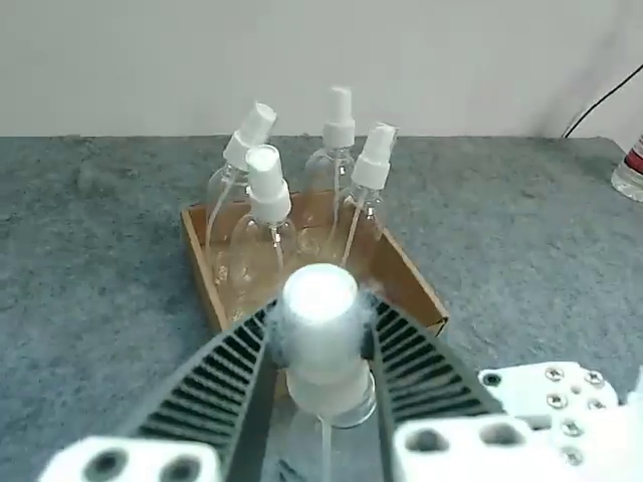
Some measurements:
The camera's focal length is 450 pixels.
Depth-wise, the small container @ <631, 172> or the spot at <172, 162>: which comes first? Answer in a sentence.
Comparing the small container @ <631, 172> and the spot at <172, 162>, the smaller distance from the camera belongs to the spot at <172, 162>.
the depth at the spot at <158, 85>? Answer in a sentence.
The camera is separated from the spot at <158, 85> by 524 mm.
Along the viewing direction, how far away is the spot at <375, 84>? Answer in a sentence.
The spot at <375, 84> lies at roughly 595 mm from the camera.
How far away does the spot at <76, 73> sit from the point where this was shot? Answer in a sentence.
Seen from the camera, the spot at <76, 73> lies at a depth of 495 mm.
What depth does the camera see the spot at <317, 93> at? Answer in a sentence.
From the lens, the spot at <317, 93> is about 581 mm away.
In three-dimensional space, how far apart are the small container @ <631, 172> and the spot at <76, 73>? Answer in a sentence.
The real-world distance between the small container @ <631, 172> and the spot at <76, 73> is approximately 714 mm.
